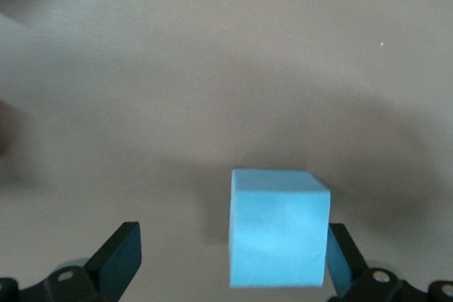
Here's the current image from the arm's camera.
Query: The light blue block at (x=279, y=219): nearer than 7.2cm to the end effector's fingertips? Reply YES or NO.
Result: YES
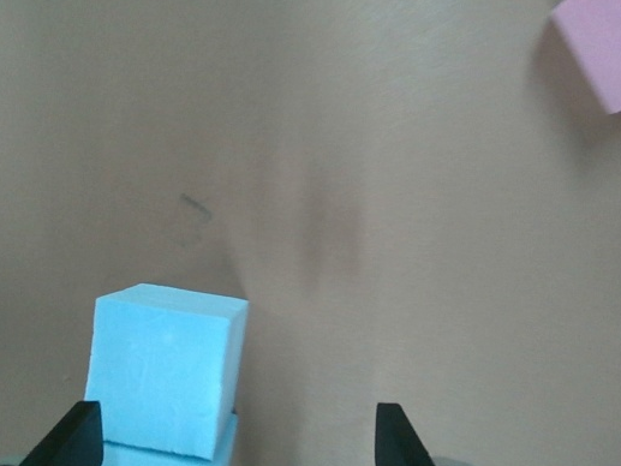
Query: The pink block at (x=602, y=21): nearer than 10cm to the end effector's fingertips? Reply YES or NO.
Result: NO
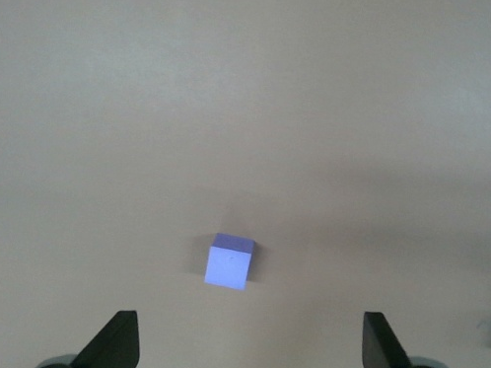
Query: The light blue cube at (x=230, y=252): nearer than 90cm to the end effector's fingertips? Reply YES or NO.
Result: YES
